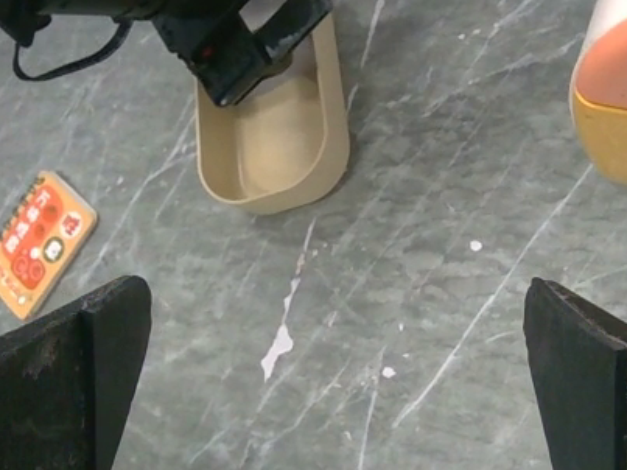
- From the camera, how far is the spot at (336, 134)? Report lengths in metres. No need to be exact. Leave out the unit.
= 0.45
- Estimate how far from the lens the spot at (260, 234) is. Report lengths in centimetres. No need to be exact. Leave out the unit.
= 49
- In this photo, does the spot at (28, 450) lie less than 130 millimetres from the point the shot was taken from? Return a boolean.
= true
